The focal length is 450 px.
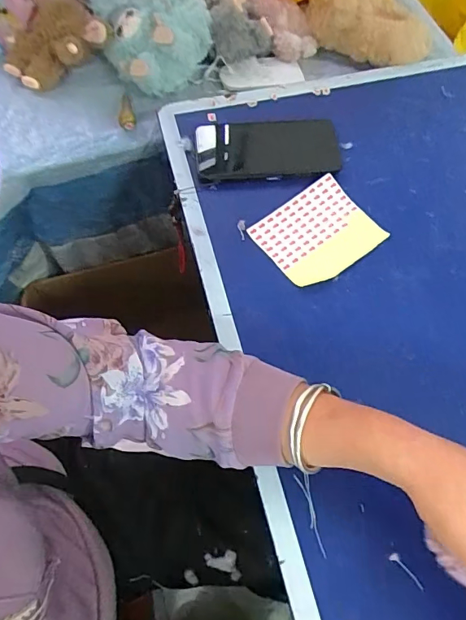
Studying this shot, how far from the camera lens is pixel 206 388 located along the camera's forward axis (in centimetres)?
35.6

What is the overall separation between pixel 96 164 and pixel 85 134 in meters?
0.035

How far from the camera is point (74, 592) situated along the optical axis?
0.408m

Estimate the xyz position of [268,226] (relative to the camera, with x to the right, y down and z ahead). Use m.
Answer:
(0.039, -0.090, 0.482)

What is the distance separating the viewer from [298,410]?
0.346 meters

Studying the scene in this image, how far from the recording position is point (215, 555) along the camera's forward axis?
0.446 meters

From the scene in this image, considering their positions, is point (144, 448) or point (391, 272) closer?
point (391, 272)

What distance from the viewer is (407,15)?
579mm

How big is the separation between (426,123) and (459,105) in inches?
2.30

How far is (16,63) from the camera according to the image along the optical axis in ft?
1.812

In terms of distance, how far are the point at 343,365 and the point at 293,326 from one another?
6.0 centimetres

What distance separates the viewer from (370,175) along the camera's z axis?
1.674 feet

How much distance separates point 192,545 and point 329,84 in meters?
0.559

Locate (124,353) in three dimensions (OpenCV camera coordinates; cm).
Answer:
(-8.4, 3.4, 35.8)

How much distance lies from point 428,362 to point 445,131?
303 millimetres

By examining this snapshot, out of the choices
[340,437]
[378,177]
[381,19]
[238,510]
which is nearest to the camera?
[340,437]

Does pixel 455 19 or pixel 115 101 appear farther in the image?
pixel 455 19

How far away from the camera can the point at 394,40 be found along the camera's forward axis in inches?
22.48

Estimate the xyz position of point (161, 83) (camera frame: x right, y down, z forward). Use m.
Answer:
(-0.087, -0.278, 0.548)

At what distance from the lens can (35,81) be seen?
1.809ft

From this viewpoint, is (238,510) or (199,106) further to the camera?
(199,106)

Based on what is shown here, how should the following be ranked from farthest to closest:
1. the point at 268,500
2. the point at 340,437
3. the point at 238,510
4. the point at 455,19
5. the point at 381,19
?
the point at 455,19 → the point at 381,19 → the point at 238,510 → the point at 268,500 → the point at 340,437

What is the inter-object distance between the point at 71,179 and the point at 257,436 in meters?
0.391
